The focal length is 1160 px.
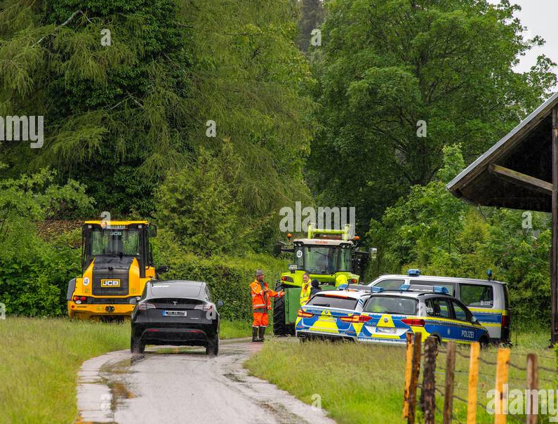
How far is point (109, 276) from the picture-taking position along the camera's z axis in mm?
34856

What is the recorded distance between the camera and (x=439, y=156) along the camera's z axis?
199ft

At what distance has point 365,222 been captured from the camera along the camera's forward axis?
2528 inches

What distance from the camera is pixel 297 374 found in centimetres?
1952

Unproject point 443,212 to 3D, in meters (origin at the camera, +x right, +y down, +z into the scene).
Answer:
(6.64, 0.01, 46.71)

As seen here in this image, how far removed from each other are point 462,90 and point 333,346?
39.8m

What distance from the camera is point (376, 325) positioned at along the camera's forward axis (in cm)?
2256

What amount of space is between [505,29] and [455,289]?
34651 mm

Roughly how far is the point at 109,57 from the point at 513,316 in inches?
694

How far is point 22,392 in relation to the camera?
14730 millimetres

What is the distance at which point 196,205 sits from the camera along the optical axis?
42.8 metres

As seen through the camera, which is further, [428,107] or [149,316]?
[428,107]

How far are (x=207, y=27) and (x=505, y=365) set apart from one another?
126 feet

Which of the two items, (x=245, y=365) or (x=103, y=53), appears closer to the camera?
(x=245, y=365)

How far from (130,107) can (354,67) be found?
57.6 ft

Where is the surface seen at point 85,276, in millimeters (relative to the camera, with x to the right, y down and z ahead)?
(-5766, 1944, 34974)

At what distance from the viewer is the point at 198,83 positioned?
4838 centimetres

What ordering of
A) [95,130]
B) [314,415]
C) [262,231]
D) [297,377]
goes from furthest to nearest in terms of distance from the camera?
1. [262,231]
2. [95,130]
3. [297,377]
4. [314,415]

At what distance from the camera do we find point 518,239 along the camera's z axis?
40.1m

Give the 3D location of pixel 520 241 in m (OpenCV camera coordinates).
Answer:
(8.34, 1.00, 39.99)

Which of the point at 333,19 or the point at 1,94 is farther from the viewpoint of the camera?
the point at 333,19

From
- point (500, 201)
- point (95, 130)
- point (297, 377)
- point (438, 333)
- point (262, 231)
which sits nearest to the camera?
point (297, 377)

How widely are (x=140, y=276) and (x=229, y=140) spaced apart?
12.6 m
